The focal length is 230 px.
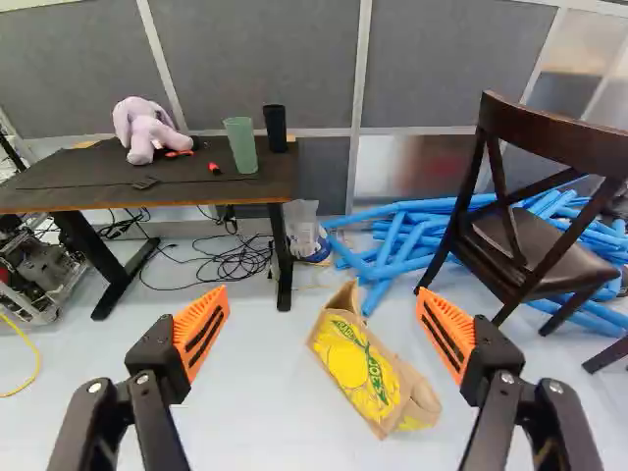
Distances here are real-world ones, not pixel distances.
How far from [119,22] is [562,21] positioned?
71.52 inches

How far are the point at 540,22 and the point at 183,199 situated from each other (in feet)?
5.301

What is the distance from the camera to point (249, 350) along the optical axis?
0.987 meters

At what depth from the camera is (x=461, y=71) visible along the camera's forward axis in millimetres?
1071

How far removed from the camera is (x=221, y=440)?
2.487 feet

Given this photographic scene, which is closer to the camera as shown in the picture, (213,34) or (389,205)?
(213,34)

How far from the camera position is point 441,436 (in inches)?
30.39

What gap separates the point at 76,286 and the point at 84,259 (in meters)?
0.144

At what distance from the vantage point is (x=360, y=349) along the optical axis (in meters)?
0.790

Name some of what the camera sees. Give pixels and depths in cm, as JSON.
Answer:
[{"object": "chair", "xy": [565, 138], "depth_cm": 46.5}, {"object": "panels", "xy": [265, 58], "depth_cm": 96.3}, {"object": "bag", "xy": [362, 367], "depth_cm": 78.8}, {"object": "table", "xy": [74, 181], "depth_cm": 76.9}]

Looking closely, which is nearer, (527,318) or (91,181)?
(91,181)

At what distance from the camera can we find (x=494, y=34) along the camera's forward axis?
38.84 inches

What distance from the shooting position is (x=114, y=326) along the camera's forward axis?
3.458ft

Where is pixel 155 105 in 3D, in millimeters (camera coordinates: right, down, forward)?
(-666, -559, 923)

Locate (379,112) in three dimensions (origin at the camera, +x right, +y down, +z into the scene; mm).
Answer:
(282, -660, 1159)

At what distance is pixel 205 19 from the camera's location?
860mm

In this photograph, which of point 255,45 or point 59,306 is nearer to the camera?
point 255,45

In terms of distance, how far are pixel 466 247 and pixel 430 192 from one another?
722 mm
